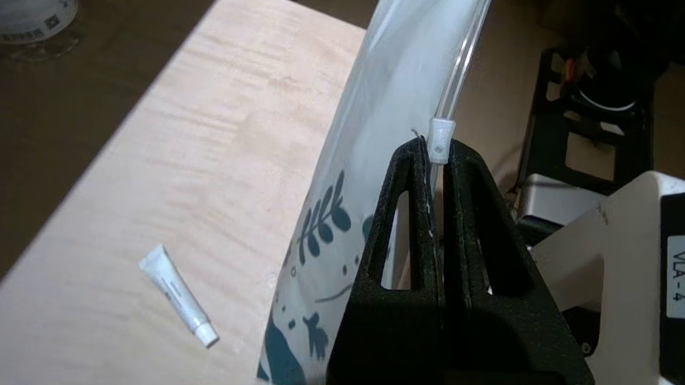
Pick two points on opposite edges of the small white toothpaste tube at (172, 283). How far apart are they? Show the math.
Real span ≈ 7.3 cm
Edge pixels: (149, 253), (217, 340)
Span in pixels = √((217 - 149)² + (340 - 253)²) = 110 px
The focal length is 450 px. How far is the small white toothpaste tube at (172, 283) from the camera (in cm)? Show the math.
Distance = focal length · real span / span in pixels = 450 · 7.3 / 110 = 29.9 cm
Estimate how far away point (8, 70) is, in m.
0.330
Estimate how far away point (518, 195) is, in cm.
49.8
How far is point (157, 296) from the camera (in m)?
0.291
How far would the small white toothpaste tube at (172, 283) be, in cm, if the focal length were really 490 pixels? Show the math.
Distance = focal length · real span / span in pixels = 490 · 7.3 / 110 = 32.5 cm
